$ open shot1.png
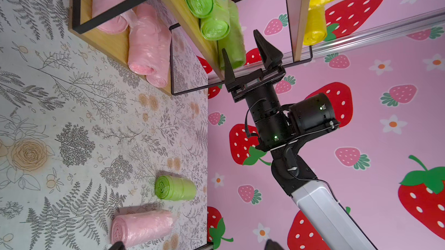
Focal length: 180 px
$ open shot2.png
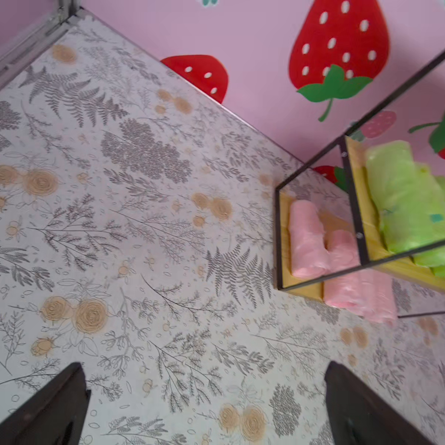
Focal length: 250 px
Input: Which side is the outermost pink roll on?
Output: right
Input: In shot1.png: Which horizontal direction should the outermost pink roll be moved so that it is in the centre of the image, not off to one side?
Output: right
